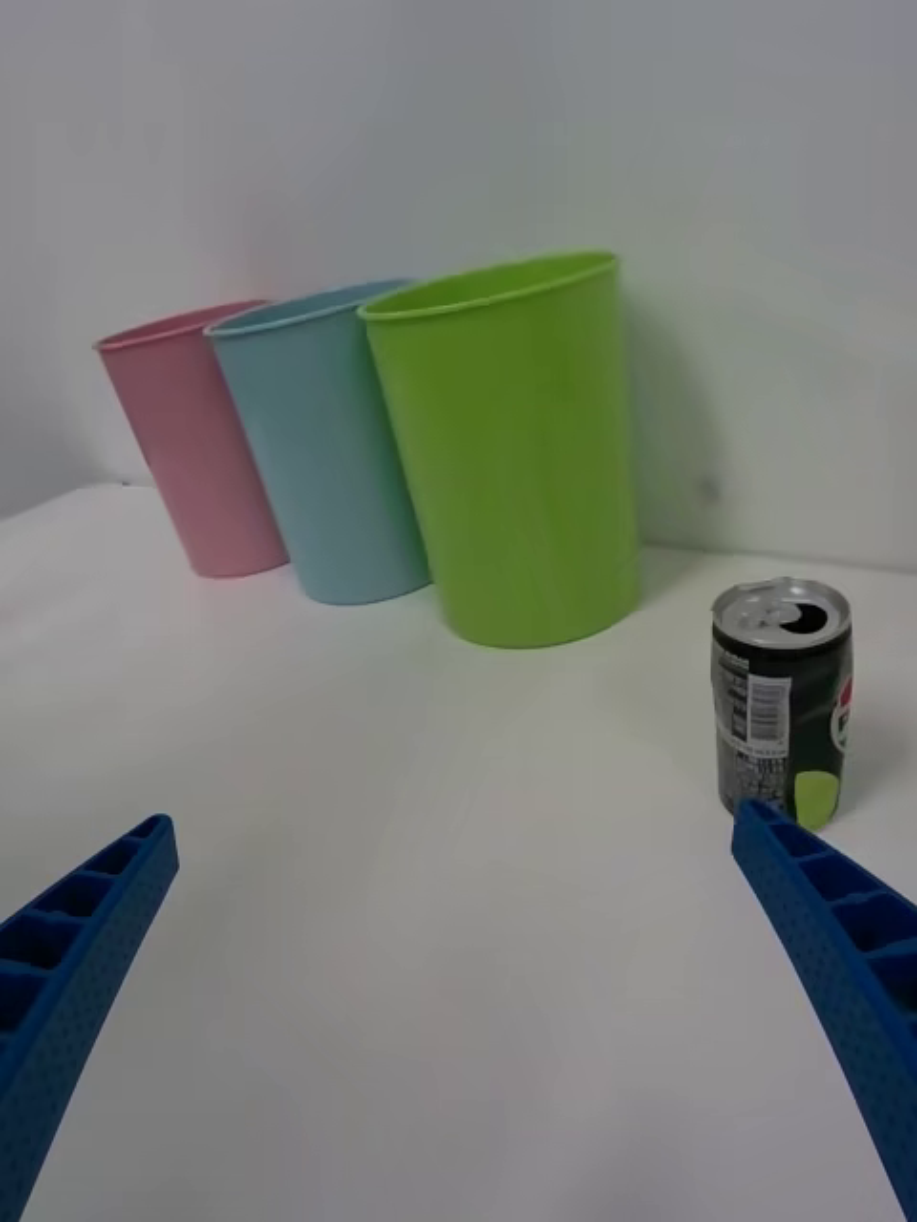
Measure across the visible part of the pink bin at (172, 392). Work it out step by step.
True span: about 26.2 cm
Opposite edges: (177, 316), (234, 576)
Apparent span = sqrt((234 - 177)^2 + (576 - 316)^2) = 266 px
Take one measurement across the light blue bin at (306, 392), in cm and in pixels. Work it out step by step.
True span: about 26.4 cm
Opposite edges: (303, 298), (364, 601)
Apparent span = sqrt((364 - 303)^2 + (601 - 298)^2) = 309 px
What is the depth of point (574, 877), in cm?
33.6
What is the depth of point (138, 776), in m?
0.471
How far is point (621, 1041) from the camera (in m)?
0.269
